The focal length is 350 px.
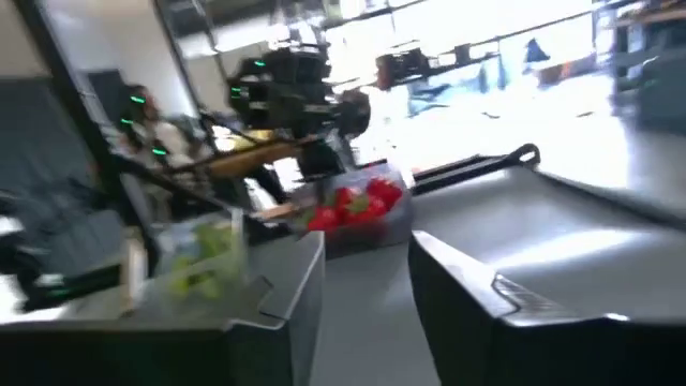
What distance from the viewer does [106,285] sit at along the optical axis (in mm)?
1033

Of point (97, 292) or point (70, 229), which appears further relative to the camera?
point (70, 229)

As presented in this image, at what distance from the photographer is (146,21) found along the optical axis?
250.6 cm

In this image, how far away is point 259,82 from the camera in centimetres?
47.7

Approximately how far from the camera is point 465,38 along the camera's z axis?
305.5 cm

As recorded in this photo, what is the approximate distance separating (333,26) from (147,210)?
2.570m

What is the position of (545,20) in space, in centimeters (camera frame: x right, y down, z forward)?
(177.5, -152.2, 301.5)

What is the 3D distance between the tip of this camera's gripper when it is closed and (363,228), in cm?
43.3

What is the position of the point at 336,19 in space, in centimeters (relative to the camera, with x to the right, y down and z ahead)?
(-6.5, -150.2, 297.6)

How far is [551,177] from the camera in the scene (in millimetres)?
633

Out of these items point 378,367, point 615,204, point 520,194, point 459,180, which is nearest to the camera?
point 378,367

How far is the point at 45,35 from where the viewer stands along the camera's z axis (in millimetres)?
753

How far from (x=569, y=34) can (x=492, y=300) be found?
382.0 centimetres

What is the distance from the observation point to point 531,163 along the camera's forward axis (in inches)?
27.72

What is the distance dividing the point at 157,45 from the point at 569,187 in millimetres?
2880

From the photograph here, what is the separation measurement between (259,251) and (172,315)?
0.637 ft

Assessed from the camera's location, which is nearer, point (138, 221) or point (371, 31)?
point (138, 221)

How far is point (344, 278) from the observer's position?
1.658 ft

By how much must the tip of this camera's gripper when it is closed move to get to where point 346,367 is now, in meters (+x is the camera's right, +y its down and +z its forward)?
(-0.007, 0.158, 0.241)

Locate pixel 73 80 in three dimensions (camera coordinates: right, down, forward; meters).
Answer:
(-0.625, -0.261, 0.792)

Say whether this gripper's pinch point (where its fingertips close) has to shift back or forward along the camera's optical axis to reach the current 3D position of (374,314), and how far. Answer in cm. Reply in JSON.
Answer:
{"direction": "forward", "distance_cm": 30.3}

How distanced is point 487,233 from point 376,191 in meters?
0.182

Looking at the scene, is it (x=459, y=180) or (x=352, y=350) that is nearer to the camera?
(x=352, y=350)

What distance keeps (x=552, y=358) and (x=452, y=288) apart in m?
0.029

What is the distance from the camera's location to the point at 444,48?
306.5 cm

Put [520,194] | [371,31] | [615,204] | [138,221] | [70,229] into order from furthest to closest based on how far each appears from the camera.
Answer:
1. [371,31]
2. [70,229]
3. [138,221]
4. [520,194]
5. [615,204]

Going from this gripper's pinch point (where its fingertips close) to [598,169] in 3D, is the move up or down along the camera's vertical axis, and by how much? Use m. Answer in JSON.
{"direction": "up", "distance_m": 0.060}
